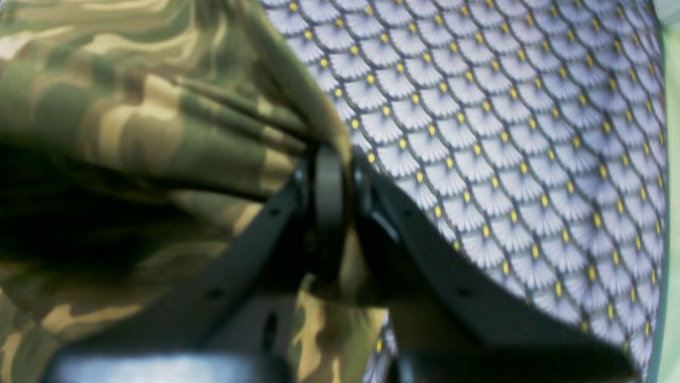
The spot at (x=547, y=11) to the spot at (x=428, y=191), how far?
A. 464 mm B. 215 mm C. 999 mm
B

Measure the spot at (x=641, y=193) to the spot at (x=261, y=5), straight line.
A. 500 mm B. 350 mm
B

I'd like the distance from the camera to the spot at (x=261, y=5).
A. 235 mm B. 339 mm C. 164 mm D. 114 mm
A

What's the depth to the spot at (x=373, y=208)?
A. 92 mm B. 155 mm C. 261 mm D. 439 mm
A

